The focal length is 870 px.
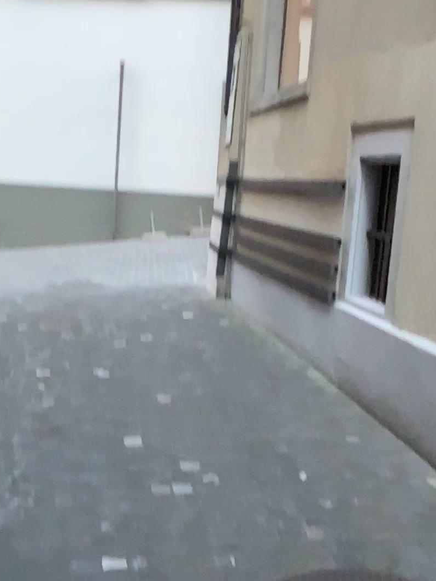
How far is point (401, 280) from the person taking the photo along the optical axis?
481 centimetres

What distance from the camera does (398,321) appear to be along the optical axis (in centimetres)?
484

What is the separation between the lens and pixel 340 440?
4.74m

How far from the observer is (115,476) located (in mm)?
4086

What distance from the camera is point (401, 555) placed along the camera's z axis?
10.9ft

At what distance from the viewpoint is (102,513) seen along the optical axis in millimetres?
3645

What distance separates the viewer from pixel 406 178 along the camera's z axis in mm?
4789
